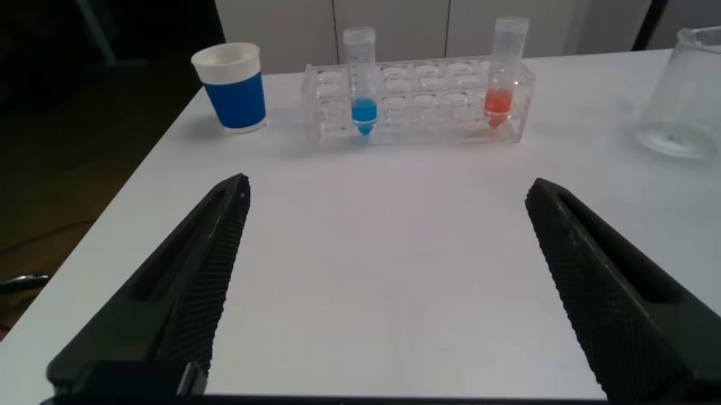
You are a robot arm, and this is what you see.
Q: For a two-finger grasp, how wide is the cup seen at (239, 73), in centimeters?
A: roughly 6.3 centimeters
